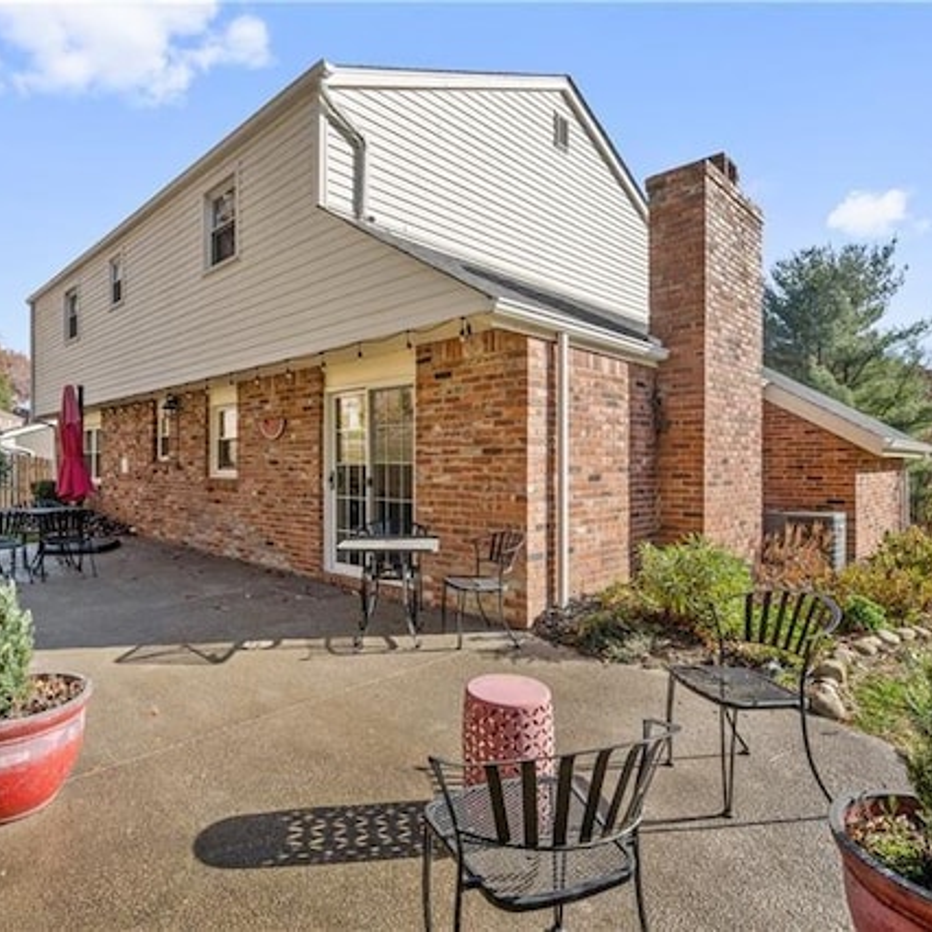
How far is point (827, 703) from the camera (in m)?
3.97
